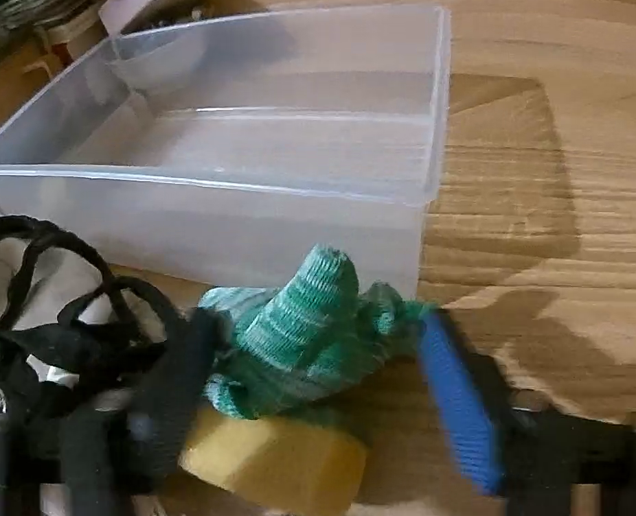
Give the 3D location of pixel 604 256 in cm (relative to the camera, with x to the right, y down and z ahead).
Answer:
(13.4, 0.3, 16.6)

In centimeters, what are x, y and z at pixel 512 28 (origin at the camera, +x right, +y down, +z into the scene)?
(16.8, -19.2, 29.5)

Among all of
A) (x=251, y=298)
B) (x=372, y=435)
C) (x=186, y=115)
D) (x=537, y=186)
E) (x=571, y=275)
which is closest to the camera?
(x=251, y=298)

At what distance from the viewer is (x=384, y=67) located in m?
0.239

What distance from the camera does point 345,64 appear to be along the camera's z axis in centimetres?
24.5

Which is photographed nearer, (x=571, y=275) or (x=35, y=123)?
(x=571, y=275)

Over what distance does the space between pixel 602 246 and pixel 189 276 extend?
0.201 m

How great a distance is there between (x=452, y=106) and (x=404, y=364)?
184mm

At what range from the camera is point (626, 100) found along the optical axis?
235mm

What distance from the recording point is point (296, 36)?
236 mm

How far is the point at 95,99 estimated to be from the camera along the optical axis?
0.266 meters

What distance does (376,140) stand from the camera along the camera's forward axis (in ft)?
0.810

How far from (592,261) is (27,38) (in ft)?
1.373

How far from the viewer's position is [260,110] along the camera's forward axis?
0.290m

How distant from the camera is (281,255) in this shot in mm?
159

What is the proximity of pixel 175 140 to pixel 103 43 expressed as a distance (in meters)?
0.099

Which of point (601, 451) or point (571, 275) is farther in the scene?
point (571, 275)
